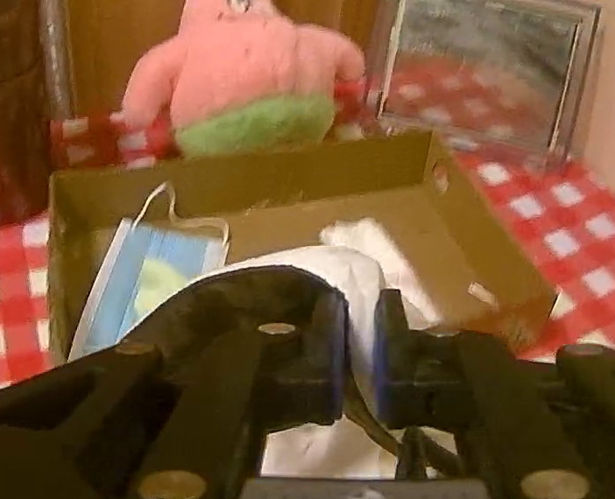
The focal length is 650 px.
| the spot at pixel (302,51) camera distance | 57 cm. |
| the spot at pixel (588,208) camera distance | 61 cm. |
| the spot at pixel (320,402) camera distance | 10 cm. |
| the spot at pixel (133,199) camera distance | 53 cm. |
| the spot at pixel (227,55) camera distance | 54 cm. |
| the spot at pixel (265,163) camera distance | 55 cm. |
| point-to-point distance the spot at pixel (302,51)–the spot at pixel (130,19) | 19 cm. |
